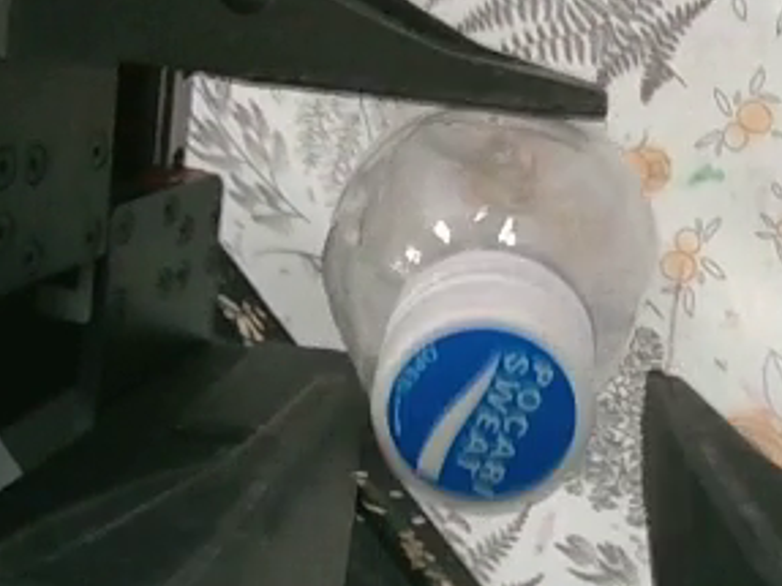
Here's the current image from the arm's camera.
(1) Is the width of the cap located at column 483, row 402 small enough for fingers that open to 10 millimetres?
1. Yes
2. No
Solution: 2.
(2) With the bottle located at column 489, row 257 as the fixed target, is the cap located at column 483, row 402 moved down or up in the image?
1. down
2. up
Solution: 2.
